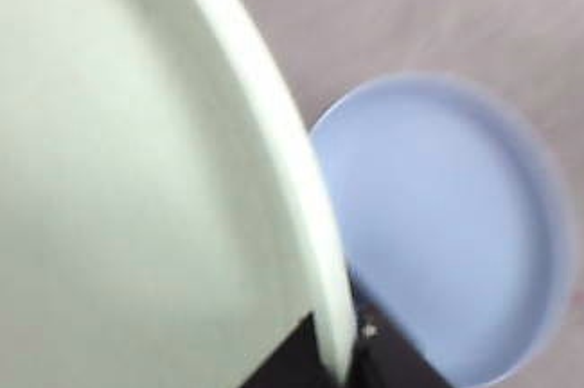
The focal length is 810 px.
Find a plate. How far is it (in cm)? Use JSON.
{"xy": [448, 198], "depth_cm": 50.1}
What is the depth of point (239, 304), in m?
0.151
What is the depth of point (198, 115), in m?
0.147
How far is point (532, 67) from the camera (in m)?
0.729
